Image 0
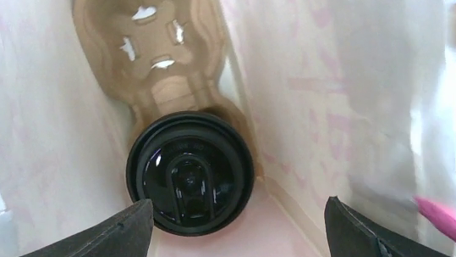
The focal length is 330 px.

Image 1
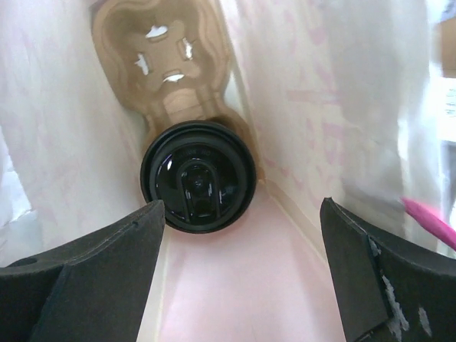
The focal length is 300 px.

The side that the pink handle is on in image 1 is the right.
